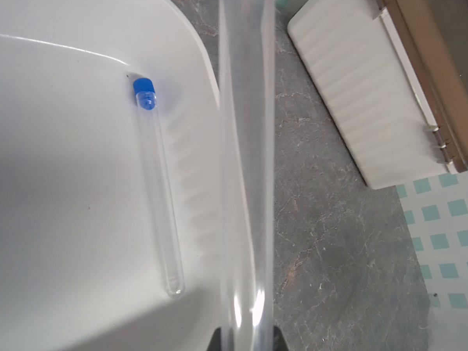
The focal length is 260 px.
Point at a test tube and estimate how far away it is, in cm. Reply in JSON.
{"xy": [148, 120], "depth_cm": 21.5}
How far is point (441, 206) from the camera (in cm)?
57.4
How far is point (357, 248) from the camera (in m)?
0.404
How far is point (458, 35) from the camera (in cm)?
32.3
